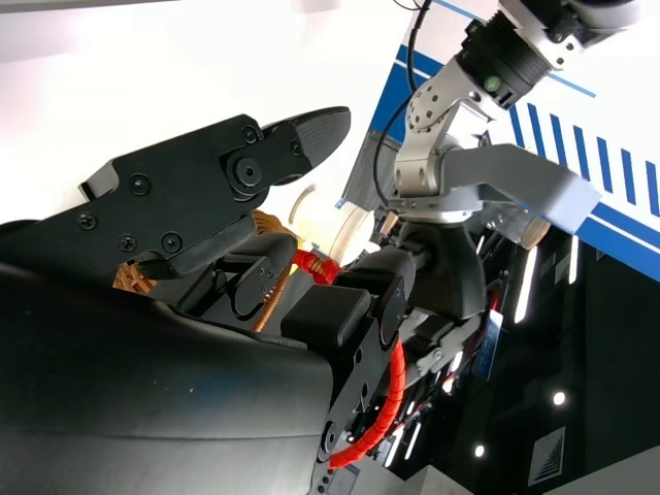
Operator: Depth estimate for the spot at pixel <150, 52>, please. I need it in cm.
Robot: 22.6 centimeters
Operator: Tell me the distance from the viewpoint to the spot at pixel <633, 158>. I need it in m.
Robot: 1.039 meters
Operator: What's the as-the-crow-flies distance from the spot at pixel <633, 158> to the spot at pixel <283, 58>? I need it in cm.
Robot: 107.2 centimeters
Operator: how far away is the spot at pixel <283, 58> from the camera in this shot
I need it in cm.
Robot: 35.2 centimeters
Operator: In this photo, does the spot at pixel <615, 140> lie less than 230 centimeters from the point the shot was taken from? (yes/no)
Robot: Yes
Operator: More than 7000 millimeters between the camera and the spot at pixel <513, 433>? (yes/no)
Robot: No
